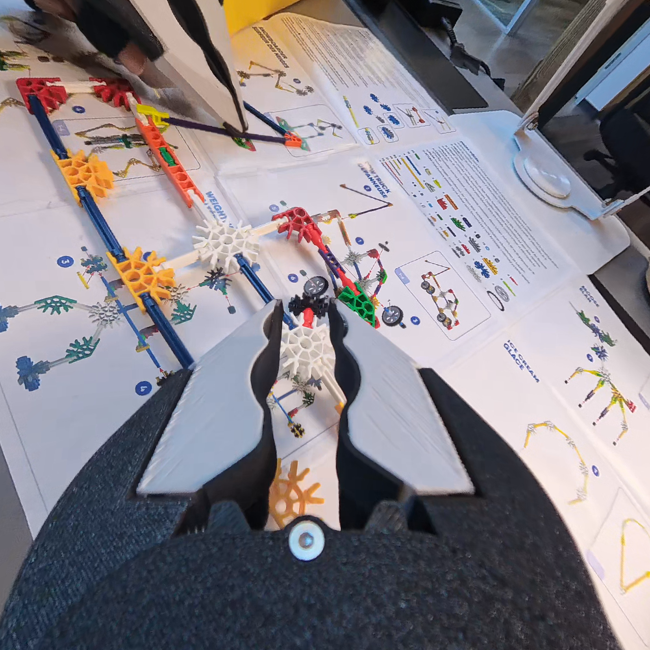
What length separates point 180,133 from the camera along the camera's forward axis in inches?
8.66

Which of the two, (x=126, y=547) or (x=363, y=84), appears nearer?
(x=126, y=547)

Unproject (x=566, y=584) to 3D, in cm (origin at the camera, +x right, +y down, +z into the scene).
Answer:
(3.8, 4.1, 5.1)

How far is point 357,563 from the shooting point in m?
0.048

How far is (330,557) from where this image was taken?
0.049m

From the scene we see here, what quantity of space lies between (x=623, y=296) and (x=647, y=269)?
78 millimetres

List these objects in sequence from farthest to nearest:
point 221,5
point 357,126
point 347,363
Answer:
point 357,126 → point 221,5 → point 347,363

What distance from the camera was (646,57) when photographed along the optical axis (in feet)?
8.445

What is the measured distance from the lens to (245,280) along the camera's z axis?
0.188 metres

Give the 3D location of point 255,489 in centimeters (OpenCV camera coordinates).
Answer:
(-1.6, 3.8, 7.0)

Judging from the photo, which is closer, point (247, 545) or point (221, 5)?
point (247, 545)

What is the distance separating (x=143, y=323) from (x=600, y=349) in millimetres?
349

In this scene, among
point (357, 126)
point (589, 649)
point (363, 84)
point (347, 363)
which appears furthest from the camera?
point (363, 84)

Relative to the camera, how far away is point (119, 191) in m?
0.183

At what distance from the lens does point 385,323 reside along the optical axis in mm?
212

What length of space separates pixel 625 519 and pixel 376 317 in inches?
8.05

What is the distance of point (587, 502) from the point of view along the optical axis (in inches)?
8.01

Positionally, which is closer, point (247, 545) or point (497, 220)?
point (247, 545)

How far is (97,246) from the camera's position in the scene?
16.5 cm

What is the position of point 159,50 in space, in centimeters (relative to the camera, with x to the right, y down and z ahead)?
(-9.2, -15.0, 17.6)

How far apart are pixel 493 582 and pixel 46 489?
0.497 ft

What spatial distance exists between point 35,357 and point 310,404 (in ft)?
0.420

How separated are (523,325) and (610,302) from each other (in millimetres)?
139
